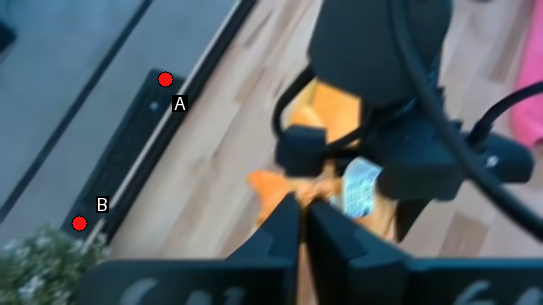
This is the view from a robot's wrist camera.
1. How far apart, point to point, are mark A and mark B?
Approximately 0.526 metres.
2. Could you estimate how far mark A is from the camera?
Approximately 0.934 metres.
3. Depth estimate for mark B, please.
Approximately 0.848 metres.
